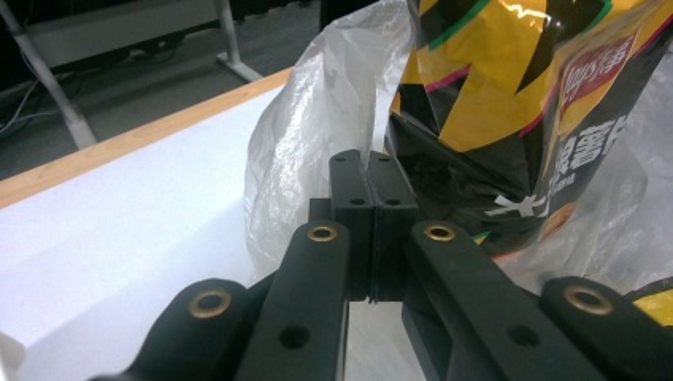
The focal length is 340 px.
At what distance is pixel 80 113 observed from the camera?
4.671 feet

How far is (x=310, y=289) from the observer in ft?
0.20

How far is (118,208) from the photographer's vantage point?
275mm

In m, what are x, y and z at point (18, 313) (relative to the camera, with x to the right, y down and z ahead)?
(-0.198, 0.077, 0.214)

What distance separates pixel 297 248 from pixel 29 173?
0.37 m

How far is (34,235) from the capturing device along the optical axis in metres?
0.26

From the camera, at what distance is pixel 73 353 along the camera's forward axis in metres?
0.20

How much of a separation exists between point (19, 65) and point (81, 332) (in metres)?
1.85

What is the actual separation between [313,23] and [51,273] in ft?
7.24

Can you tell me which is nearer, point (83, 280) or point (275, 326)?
point (275, 326)

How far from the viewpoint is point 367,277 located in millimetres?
87

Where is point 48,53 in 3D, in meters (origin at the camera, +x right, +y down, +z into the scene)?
(-1.054, -0.503, 1.255)

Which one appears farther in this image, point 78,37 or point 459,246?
point 78,37

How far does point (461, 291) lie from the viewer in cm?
5.8

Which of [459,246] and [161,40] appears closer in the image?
[459,246]

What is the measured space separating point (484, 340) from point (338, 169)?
6.4 centimetres

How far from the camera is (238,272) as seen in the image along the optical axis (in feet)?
0.78
